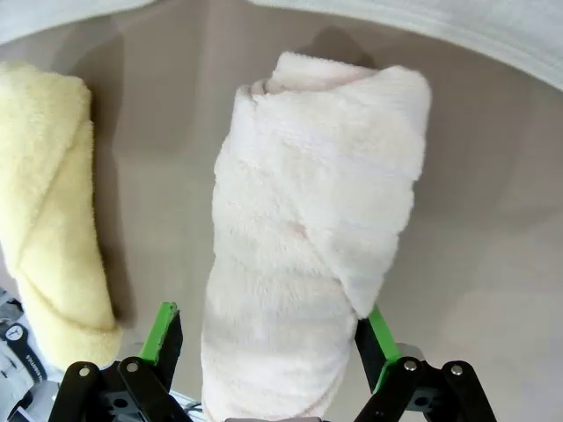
> Measured from the camera, is the spot at column 300, row 316 farther than the spot at column 121, row 278? Write 1 for yes and 0 for no.
0
> Along the viewing direction, how far away is the spot at column 109, row 197?
20.1 cm.
> From the camera's point of view, is the spot at column 94, row 147 or the spot at column 492, row 22 farther away?
The spot at column 94, row 147.
